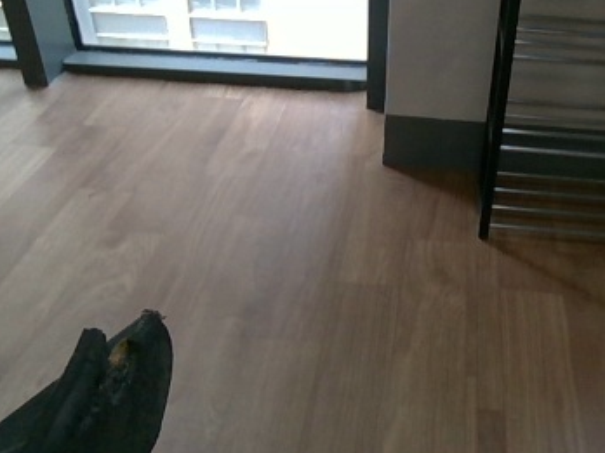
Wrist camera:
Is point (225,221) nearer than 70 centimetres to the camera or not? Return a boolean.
False

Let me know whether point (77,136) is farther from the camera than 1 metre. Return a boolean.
True

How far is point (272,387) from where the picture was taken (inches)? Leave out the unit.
37.9

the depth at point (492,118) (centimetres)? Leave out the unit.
111.0

